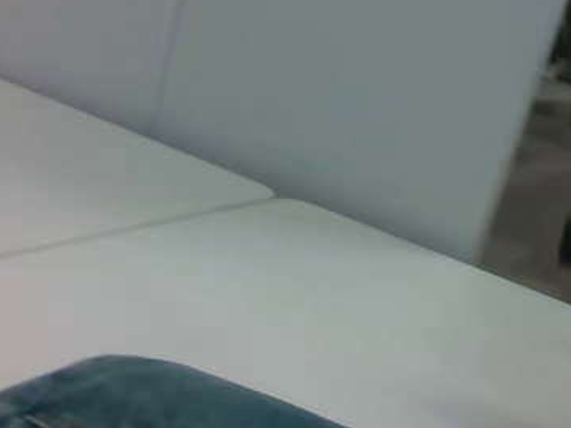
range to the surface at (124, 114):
108.8 centimeters.
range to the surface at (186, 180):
92.3 centimeters.
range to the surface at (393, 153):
94.8 centimeters.
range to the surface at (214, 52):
102.9 centimeters.
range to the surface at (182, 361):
55.0 centimeters.
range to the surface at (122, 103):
108.8 centimeters.
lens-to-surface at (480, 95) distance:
90.4 centimeters.
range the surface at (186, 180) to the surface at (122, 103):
20.9 centimeters.
